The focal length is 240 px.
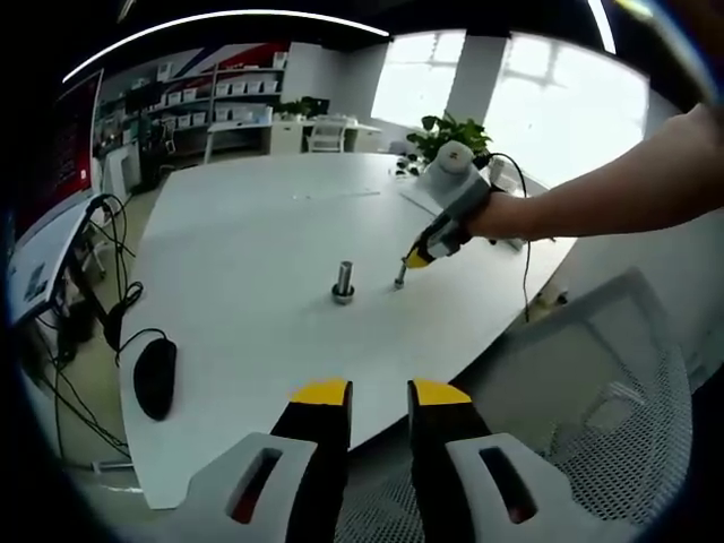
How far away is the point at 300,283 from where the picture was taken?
390 mm

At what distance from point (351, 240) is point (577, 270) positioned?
2515mm

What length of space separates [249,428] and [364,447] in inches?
5.15

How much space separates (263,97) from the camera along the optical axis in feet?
12.619

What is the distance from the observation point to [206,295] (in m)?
0.319

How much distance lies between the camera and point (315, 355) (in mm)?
294

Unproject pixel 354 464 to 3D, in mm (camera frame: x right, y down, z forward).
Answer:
(-24, 203, 199)

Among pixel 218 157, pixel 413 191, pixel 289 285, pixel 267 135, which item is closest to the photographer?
pixel 289 285

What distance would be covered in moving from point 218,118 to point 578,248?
6.600m

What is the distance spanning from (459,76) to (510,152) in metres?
1.327

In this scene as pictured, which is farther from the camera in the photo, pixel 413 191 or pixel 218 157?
pixel 218 157

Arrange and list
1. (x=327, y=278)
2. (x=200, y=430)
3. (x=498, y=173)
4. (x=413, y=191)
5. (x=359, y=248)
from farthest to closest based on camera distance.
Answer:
(x=498, y=173) → (x=413, y=191) → (x=359, y=248) → (x=327, y=278) → (x=200, y=430)

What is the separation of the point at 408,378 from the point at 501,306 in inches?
10.94

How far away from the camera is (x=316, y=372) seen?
10.85 inches

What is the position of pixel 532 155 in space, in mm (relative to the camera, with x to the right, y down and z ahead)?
(1809, -1398, 2106)

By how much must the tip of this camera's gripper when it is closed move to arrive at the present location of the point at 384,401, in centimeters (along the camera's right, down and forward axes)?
(1.1, 10.2, 14.0)

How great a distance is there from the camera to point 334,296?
1.239ft

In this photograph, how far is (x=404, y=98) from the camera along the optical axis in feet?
11.181

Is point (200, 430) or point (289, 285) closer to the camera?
point (200, 430)

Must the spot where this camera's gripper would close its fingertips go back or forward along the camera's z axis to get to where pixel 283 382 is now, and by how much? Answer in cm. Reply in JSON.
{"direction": "forward", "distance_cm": 13.0}

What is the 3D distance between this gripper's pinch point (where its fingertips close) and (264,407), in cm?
19.0

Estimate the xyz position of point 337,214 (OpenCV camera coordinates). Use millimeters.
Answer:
(-101, -158, 602)

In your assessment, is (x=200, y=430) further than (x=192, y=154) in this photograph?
No

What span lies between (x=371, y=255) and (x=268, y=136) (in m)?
3.204

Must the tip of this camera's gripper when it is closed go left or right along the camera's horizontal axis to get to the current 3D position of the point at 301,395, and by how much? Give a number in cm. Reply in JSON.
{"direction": "left", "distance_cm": 3.0}

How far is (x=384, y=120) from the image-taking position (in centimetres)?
390.7

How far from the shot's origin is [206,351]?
252mm
